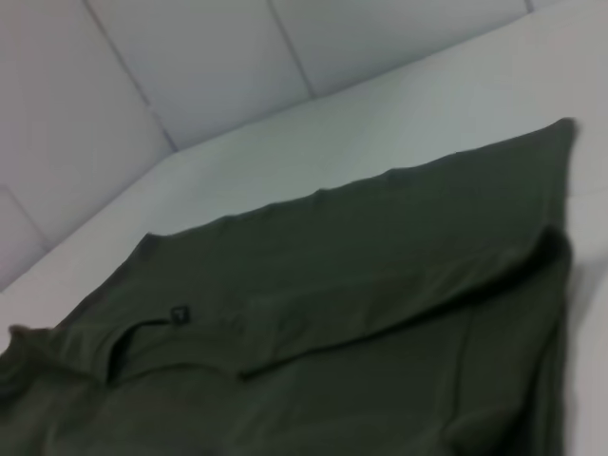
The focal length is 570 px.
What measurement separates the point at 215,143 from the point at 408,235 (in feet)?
2.625

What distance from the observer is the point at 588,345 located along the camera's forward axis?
278mm

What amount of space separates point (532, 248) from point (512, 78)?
0.385m

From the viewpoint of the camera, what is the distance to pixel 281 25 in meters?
1.020

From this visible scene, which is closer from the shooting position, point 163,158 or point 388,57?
point 388,57

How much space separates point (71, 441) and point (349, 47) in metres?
0.790

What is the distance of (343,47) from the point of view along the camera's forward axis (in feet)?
3.295

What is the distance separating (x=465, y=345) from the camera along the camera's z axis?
0.306 m

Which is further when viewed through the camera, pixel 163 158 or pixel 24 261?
pixel 163 158

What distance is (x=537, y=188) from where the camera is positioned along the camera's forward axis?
0.432m

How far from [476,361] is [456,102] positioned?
1.555 ft

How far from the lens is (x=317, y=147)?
80.9cm

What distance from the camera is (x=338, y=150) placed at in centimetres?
74.9

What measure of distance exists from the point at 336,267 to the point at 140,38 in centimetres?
87.2

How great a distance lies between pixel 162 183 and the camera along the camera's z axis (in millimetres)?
1083

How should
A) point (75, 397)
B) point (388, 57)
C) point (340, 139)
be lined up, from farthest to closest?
point (388, 57), point (340, 139), point (75, 397)

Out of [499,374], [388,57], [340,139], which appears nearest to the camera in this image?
[499,374]

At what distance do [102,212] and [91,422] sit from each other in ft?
2.498

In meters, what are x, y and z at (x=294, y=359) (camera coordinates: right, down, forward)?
(-0.009, 0.082, 0.368)

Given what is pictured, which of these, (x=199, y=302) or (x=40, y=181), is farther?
(x=40, y=181)

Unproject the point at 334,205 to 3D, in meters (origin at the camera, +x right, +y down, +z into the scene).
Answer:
(0.026, -0.026, 0.589)

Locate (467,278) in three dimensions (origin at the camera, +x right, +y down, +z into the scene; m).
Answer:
(0.098, 0.030, 0.359)

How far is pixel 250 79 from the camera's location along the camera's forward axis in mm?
1110
